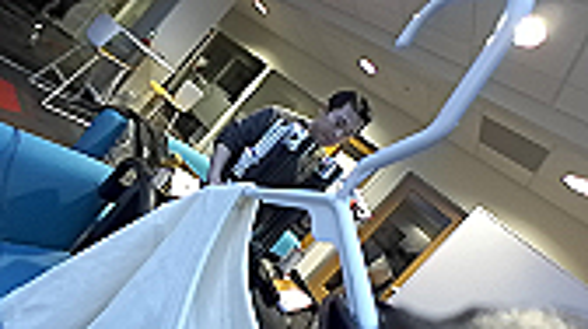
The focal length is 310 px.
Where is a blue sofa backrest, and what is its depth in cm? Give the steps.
Location: (50, 176)
Edge pixels: (40, 242), (56, 145)
Apparent size = √((56 - 40)² + (242 - 145)²) = 98 px
Real size ≈ 30.1 cm
Distance from the camera = focal length × real size / apparent size = 310 × 30.1 / 98 = 95.2 cm
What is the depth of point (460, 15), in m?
2.24
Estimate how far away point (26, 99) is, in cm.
281.2
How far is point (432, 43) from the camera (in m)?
2.66
